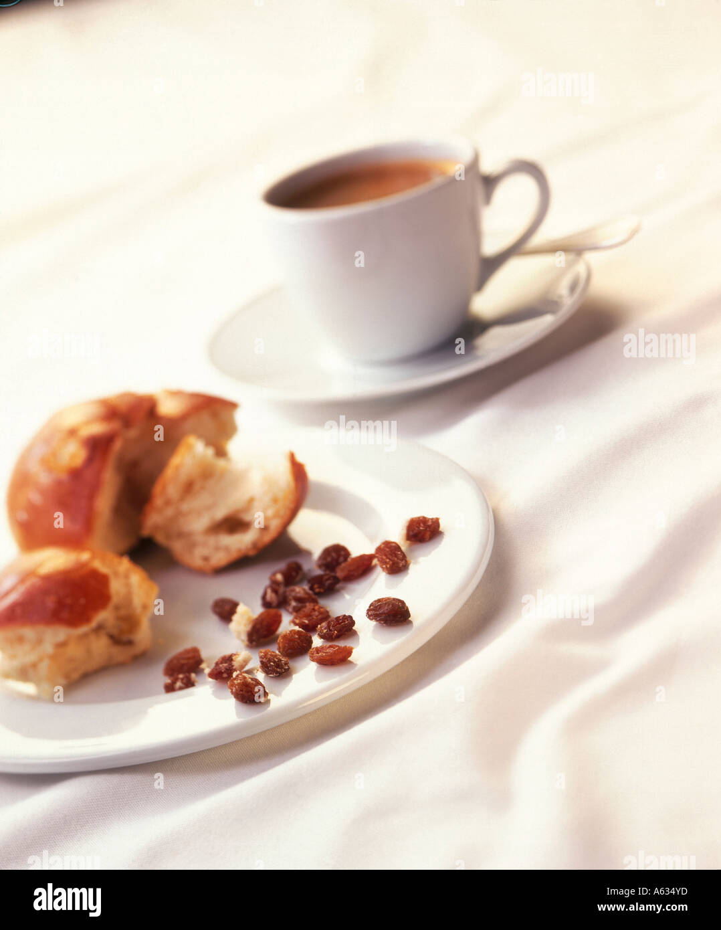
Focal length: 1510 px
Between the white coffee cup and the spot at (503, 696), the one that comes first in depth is the spot at (503, 696).
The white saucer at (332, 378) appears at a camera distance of 58.5 centimeters.
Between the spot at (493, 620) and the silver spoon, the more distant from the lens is the silver spoon.
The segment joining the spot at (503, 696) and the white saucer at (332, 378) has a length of 18.0 centimeters.
